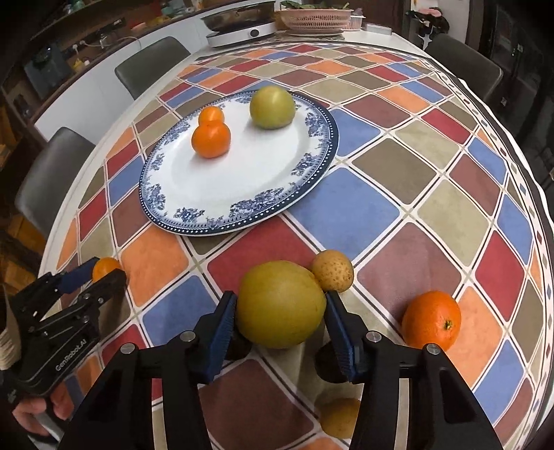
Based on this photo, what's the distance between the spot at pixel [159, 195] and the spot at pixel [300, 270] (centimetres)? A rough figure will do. about 16 cm
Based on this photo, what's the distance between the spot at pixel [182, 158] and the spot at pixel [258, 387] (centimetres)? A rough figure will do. about 23 cm
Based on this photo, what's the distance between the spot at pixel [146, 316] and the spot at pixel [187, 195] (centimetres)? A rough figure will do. about 11 cm
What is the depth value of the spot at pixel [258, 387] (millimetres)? about 113 mm
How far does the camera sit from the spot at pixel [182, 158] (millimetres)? about 212 mm
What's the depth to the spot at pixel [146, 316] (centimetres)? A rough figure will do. about 14 cm
